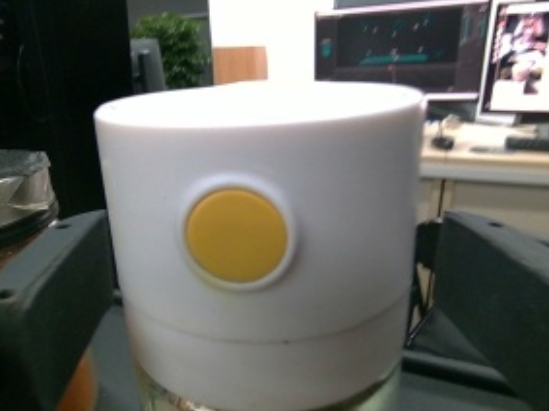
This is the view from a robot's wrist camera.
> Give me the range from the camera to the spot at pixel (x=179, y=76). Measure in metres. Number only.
3.53
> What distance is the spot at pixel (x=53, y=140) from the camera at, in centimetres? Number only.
136
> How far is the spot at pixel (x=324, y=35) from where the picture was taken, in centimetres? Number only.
167
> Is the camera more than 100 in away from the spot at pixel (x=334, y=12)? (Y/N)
N
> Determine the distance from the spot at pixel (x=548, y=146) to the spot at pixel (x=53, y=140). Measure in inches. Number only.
63
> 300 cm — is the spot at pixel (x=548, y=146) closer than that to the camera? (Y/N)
Y
